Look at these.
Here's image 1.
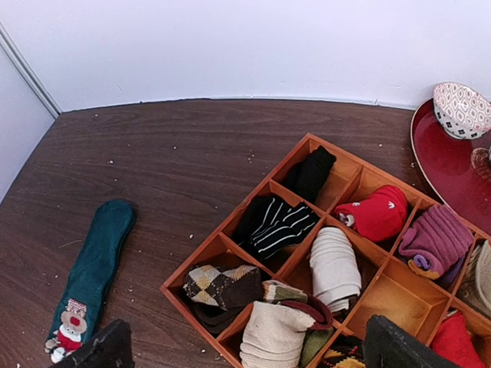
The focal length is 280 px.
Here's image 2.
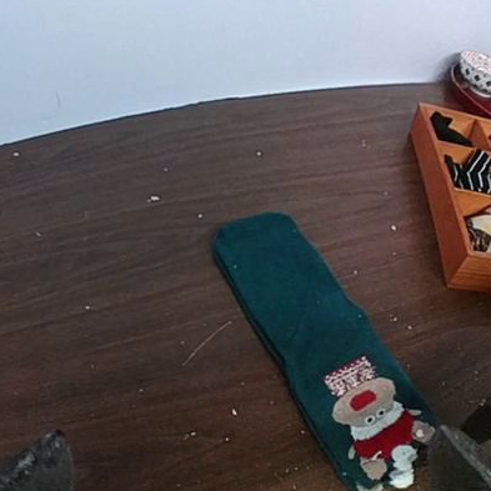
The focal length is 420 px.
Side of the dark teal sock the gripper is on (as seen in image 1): right
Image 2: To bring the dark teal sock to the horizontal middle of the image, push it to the left.
